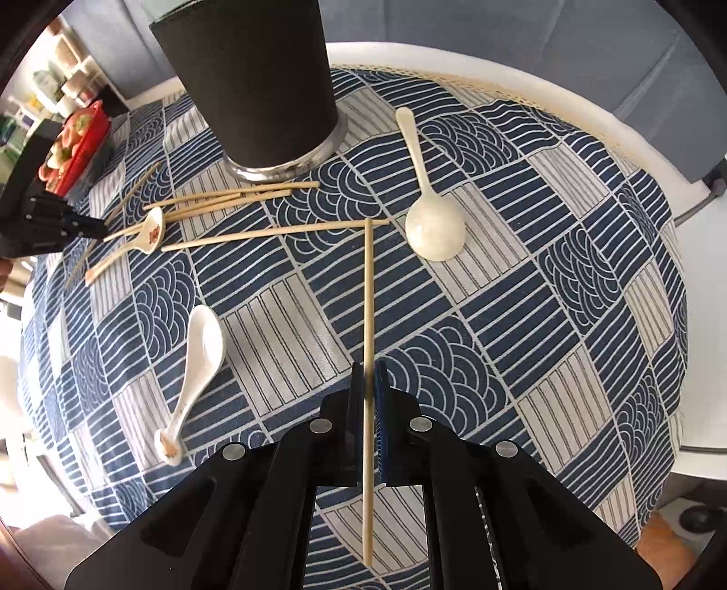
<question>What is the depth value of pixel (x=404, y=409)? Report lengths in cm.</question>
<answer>9.3 cm</answer>
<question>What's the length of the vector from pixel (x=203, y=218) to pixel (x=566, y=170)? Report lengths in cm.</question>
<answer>33.4 cm</answer>
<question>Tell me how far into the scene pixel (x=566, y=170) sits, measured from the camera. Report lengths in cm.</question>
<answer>19.2 cm</answer>
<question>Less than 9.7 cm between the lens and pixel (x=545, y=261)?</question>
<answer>no</answer>
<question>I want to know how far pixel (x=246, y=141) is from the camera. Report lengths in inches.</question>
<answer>6.6 in</answer>
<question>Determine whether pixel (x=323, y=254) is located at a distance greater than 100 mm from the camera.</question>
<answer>yes</answer>
